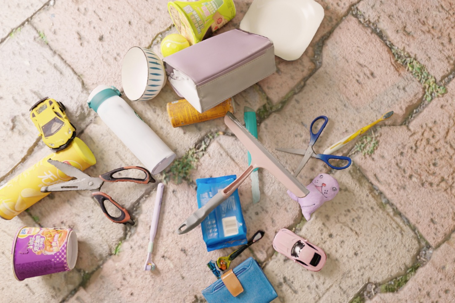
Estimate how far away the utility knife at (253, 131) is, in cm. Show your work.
Opposite edges: (248, 107), (257, 202)
True span across the line of sight ≈ 21.6 cm
Apparent span = √((257 − 248)² + (202 − 107)²) = 95 px
Focal length ≈ 390 px
Depth = focal length × true span ÷ apparent span = 390 × 21.6 ÷ 95 = 88.7 cm
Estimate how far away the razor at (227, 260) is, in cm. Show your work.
Opposite edges: (214, 275), (261, 230)
True span across the line of sight ≈ 14.1 cm
Apparent span = √((261 − 214)² + (275 − 230)²) = 65 px
Depth = focal length × true span ÷ apparent span = 390 × 14.1 ÷ 65 = 84.6 cm
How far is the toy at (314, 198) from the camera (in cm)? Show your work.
Opposite edges: (300, 207), (337, 180)
True span across the line of sight ≈ 9.9 cm
Apparent span = √((337 − 300)² + (207 − 180)²) = 46 px
Depth = focal length × true span ÷ apparent span = 390 × 9.9 ÷ 46 = 83.9 cm
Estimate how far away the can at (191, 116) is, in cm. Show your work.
Opposite edges: (168, 115), (232, 101)
True span across the line of sight ≈ 14.6 cm
Apparent span = √((232 − 168)² + (115 − 101)²) = 66 px
Depth = focal length × true span ÷ apparent span = 390 × 14.6 ÷ 66 = 86.3 cm
